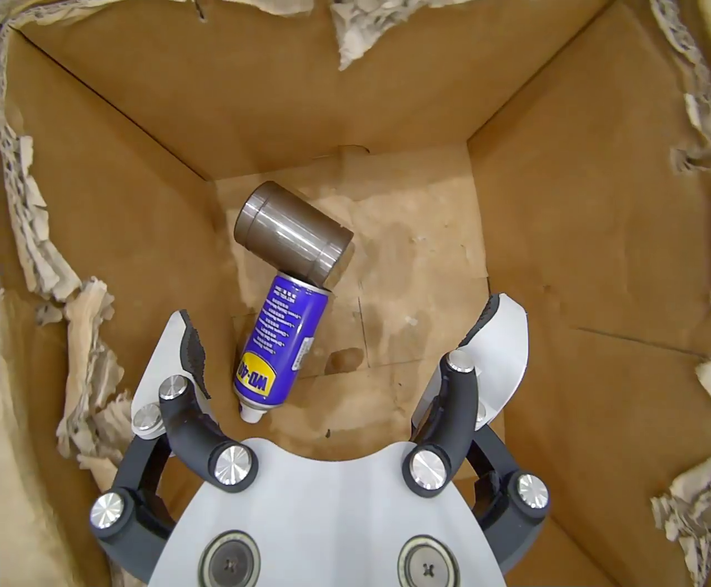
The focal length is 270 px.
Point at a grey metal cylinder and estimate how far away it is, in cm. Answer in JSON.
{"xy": [292, 230], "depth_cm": 16.9}
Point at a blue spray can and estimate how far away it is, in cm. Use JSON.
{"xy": [280, 344], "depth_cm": 17.9}
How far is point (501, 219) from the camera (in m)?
0.19
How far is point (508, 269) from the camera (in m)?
0.19
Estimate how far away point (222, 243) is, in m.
0.22
